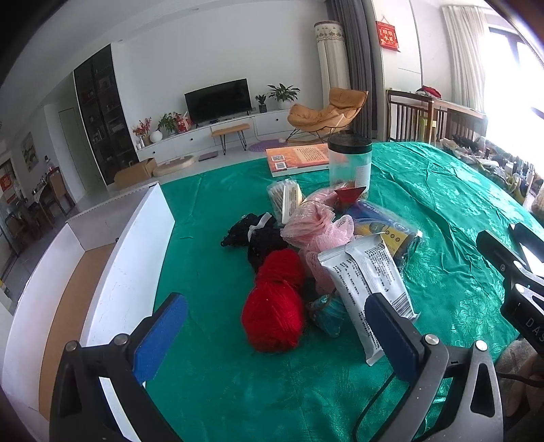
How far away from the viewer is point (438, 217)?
30.4cm

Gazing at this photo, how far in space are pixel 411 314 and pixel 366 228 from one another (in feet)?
0.41

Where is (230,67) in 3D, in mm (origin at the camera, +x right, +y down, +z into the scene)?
(-601, -2219, 2102)

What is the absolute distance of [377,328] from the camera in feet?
0.29

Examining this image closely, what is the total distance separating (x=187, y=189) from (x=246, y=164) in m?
0.20

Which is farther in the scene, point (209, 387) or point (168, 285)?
point (168, 285)

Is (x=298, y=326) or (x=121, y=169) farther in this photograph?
(x=121, y=169)

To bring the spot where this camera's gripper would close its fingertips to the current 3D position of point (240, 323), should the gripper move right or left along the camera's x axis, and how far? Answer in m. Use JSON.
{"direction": "left", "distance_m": 0.041}

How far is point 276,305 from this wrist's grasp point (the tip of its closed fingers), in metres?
0.06

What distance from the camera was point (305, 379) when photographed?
0.17m

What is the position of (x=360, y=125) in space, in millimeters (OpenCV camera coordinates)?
(1124, -1418, 2339)

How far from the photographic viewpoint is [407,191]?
1.288 ft

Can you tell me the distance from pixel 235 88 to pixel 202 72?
1.774 feet

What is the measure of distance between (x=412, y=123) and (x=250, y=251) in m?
2.46

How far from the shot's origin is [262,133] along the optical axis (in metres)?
2.60

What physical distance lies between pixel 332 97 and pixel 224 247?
255.0cm

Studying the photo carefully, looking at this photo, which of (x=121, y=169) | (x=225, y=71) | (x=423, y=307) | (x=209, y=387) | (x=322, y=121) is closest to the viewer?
(x=209, y=387)

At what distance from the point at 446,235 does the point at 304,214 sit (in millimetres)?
269

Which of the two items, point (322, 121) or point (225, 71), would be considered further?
point (225, 71)

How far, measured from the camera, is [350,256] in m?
0.20

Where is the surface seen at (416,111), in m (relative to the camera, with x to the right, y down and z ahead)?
(1.545, -1.328, 1.611)

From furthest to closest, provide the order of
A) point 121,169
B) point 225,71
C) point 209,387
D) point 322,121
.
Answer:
point 121,169 > point 225,71 > point 322,121 > point 209,387

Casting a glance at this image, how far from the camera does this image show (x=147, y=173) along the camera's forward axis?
233.7 centimetres

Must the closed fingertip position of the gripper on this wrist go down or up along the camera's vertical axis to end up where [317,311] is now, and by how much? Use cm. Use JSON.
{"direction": "down", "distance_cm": 4.0}

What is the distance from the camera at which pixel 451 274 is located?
0.718 feet

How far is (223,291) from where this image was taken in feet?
0.88

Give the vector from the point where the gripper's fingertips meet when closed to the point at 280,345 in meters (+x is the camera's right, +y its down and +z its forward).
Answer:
(0.005, 0.069, 0.043)
